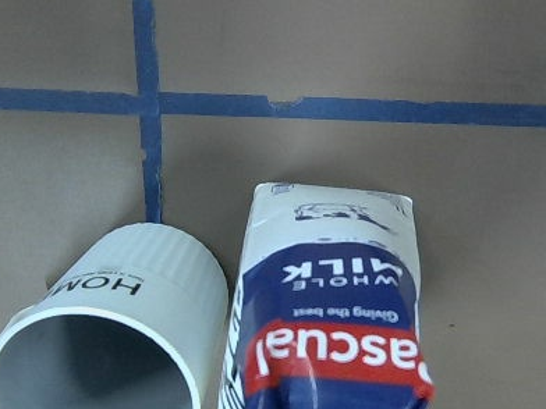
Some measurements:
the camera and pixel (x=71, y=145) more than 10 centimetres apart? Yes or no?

Yes

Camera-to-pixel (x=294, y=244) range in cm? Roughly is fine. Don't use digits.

Twenty-three centimetres

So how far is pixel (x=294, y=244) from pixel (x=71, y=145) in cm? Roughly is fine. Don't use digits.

Fourteen centimetres

